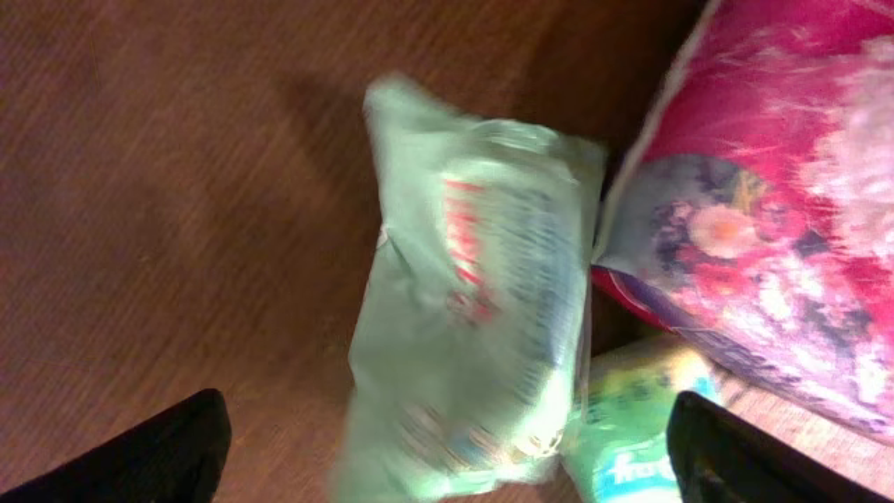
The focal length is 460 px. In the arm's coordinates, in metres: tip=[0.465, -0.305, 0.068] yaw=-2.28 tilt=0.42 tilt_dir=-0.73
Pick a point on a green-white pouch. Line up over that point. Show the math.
Green-white pouch: pixel (464, 348)
Going straight down, the gripper lands at: (441, 357)
Error right in the image ≈ 0.007 m
Error up in the image ≈ 0.004 m
Image right, in the arm's axes = (cos(yaw), sin(yaw)) = (cos(-2.28), sin(-2.28)) = (-0.651, -0.759)
Image up, in the arm's axes = (-sin(yaw), cos(yaw)) = (0.759, -0.651)
Move = error right × image right + error up × image up = 0.007 × (-0.651, -0.759) + 0.004 × (0.759, -0.651) = (-0.002, -0.008) m
Target = tip + move = (0.465, -0.305) + (-0.002, -0.008) = (0.463, -0.313) m
Distance to move = √((-0.002)² + (-0.008)²) = 0.008 m
Lined up already (within 0.02 m)? 0.008 < 0.02, so yes
